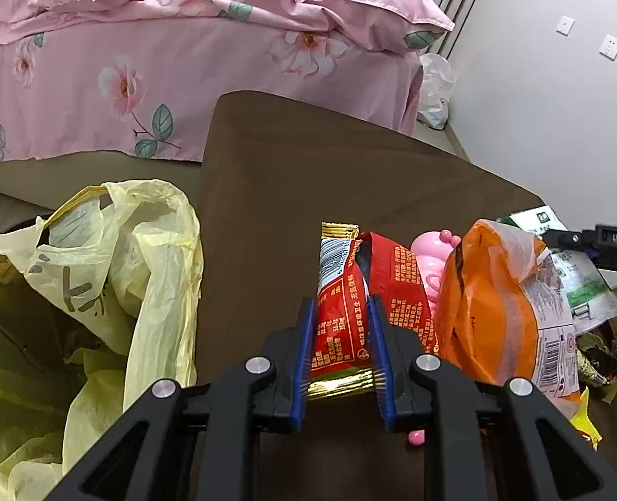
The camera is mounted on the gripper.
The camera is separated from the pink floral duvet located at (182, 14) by 31.3 cm.
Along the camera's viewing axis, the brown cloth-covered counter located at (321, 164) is 26.6 cm out.
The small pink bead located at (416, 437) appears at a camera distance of 12.8 cm.
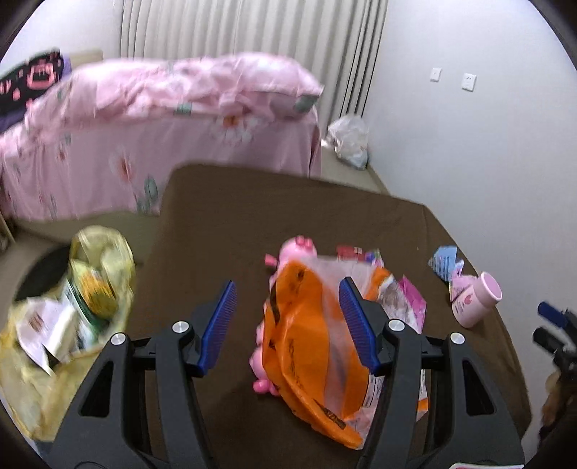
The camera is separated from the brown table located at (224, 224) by 25.7 cm.
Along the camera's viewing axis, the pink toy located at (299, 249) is 20.8 cm out.
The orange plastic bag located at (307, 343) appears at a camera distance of 12.3 cm.
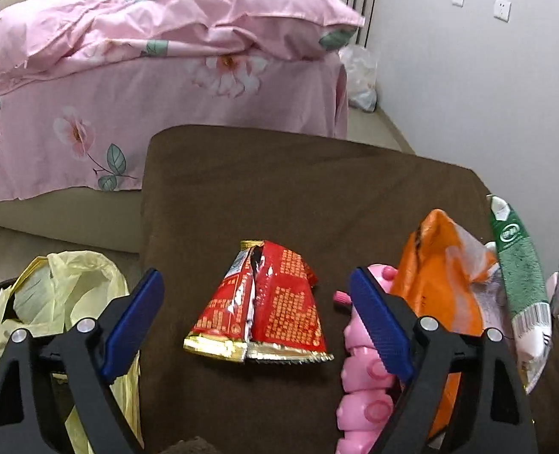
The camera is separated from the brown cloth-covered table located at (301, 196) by 24.1 cm.
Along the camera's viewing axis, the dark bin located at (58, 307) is 12.8 cm out.
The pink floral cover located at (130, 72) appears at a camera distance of 29.7 cm.
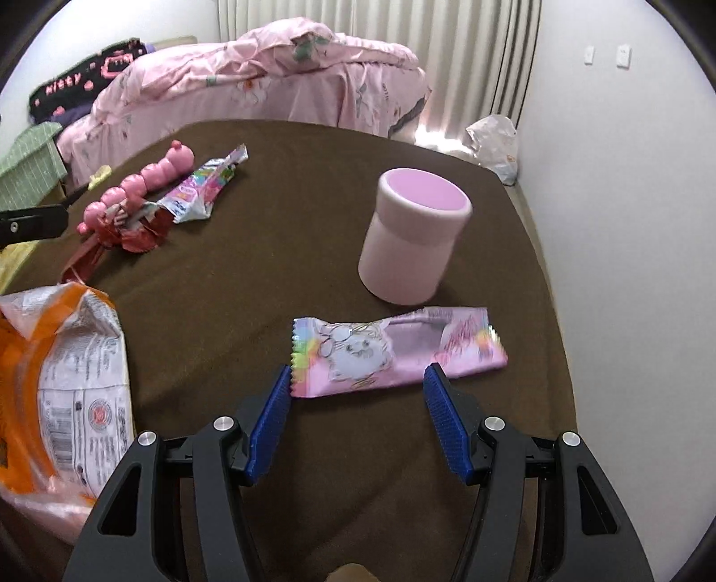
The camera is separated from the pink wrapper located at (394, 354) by 12.4 cm.
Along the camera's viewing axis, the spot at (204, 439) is 6.2 cm out.
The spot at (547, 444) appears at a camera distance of 6.5 cm.
